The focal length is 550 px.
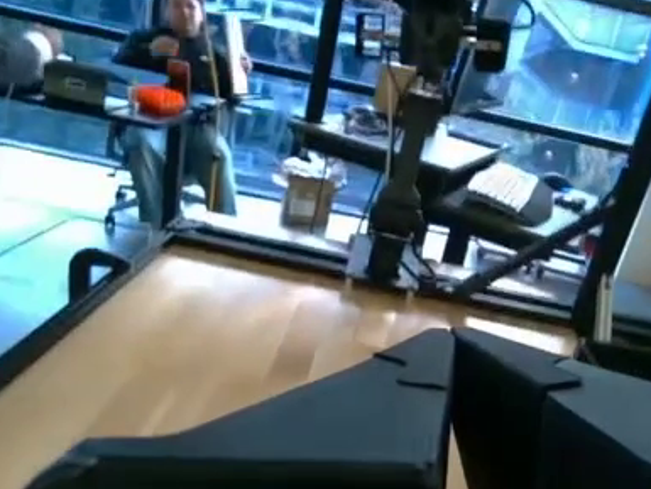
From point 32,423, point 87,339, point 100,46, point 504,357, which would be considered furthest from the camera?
point 100,46

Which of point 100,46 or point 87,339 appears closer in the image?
point 87,339

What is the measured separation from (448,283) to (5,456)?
63.2 cm

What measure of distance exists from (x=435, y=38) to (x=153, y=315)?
1.537 ft

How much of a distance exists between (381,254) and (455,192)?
43.7cm

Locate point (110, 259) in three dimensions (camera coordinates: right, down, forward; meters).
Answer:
(-0.296, 0.022, 0.811)

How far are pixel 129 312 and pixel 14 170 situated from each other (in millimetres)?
2833

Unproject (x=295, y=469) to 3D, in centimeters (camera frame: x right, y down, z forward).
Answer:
(-0.2, 1.7, 4.2)

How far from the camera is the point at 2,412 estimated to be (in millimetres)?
537

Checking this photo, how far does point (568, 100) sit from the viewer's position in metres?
2.455

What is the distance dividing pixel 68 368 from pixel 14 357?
49 mm

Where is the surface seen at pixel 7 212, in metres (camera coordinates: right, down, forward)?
(-1.429, -0.144, 2.698)

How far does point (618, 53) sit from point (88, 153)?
110.15 inches

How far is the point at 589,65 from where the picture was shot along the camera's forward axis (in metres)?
2.390

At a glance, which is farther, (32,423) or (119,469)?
(32,423)

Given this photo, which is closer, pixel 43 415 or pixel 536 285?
pixel 43 415

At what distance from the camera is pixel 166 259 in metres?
0.843

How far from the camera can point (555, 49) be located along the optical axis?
2.401 metres

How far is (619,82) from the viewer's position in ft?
7.831

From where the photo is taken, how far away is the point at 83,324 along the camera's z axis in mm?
673

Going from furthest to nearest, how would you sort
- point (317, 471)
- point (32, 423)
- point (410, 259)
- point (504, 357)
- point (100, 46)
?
point (100, 46)
point (410, 259)
point (32, 423)
point (504, 357)
point (317, 471)

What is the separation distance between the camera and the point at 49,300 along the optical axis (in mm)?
2127

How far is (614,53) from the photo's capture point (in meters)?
2.354
